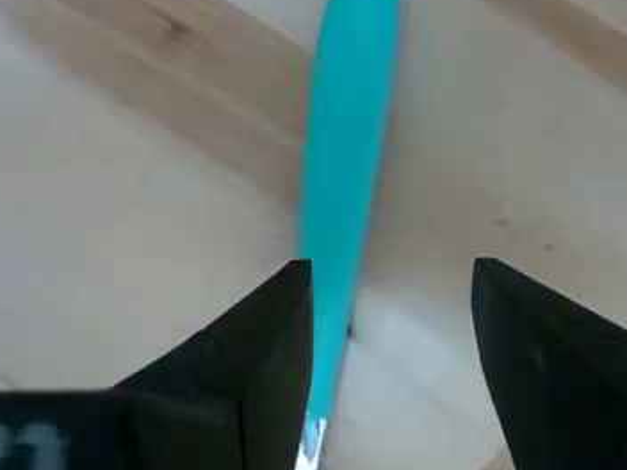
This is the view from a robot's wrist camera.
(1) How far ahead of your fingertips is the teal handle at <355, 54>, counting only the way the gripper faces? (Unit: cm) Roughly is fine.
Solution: Something like 5 centimetres.
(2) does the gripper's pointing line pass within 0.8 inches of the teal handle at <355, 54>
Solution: No
